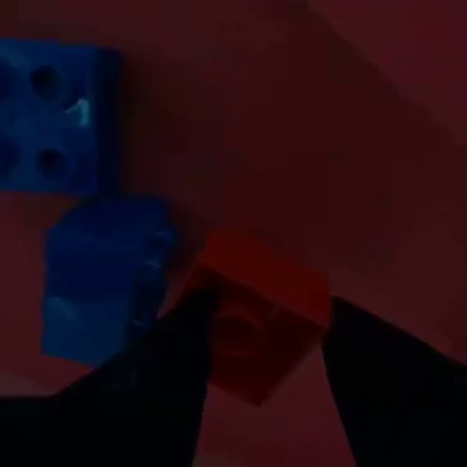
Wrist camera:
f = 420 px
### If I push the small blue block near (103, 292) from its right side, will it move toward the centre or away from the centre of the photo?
away from the centre

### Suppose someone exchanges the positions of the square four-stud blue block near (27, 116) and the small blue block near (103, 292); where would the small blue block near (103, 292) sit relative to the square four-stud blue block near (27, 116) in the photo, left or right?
left

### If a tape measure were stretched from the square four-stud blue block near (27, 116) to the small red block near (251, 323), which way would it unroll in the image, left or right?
right

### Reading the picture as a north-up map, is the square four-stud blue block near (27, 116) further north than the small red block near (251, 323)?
yes

